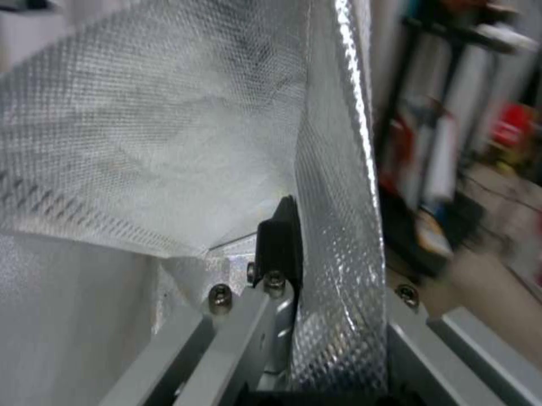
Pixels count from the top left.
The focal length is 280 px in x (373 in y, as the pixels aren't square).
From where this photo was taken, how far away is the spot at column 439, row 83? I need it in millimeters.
862 millimeters.
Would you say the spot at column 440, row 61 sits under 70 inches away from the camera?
yes
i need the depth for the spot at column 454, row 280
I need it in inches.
38.8 inches from the camera.
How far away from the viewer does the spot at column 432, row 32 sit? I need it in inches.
It's roughly 31.9 inches from the lens.
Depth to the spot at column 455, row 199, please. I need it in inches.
Looks like 44.6 inches.
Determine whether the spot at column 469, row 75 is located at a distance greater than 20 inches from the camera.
yes
